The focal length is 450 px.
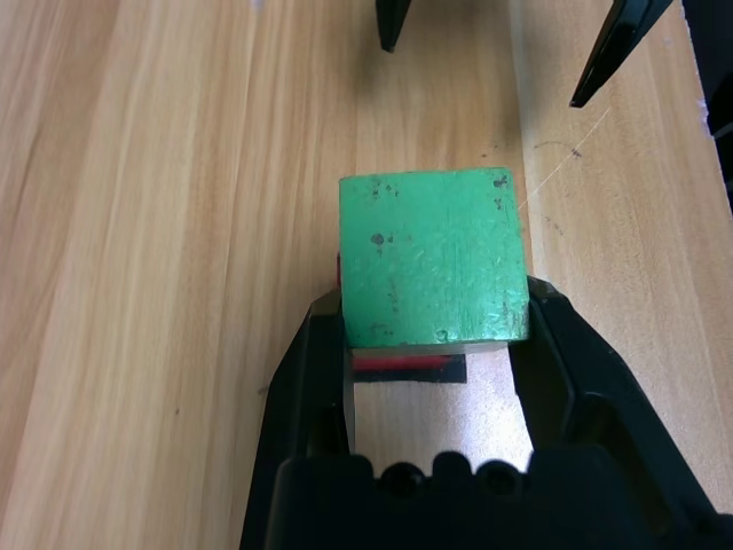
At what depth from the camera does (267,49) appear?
0.244 meters

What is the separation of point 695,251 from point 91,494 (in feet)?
0.908

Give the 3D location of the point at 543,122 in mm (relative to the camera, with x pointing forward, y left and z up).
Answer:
(225, -89, 78)

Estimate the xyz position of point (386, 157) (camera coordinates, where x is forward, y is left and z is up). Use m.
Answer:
(0.226, -0.010, 0.060)

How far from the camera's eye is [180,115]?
0.763ft

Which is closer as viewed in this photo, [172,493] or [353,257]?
[353,257]

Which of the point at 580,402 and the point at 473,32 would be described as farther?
the point at 473,32

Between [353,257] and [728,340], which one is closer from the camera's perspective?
[353,257]

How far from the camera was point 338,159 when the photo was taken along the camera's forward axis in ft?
0.743

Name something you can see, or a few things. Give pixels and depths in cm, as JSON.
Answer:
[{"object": "green block", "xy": [434, 258], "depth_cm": 11.2}]

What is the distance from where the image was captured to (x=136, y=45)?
0.799 feet

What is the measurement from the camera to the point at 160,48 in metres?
0.243

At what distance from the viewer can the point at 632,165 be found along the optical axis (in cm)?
21.5

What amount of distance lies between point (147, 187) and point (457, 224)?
17.2 centimetres

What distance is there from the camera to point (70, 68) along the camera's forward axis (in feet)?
0.787

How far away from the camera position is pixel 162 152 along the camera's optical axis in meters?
0.227

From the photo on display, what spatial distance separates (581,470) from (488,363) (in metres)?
0.134

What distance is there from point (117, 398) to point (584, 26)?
0.967 feet
